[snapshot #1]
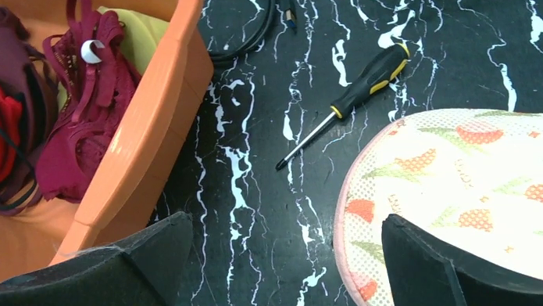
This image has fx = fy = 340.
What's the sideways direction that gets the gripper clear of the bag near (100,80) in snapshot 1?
right
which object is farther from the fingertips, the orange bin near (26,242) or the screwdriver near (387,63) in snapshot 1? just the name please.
orange bin
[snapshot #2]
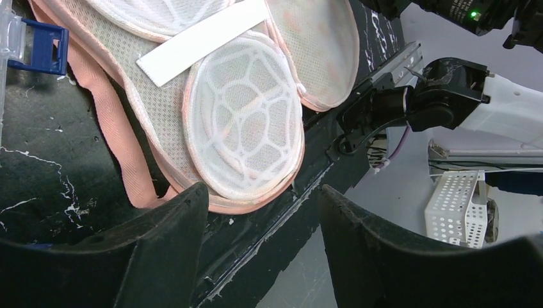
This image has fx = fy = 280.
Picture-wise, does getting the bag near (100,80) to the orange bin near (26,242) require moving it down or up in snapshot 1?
down
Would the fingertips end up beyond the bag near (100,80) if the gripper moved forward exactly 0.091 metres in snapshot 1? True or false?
False.
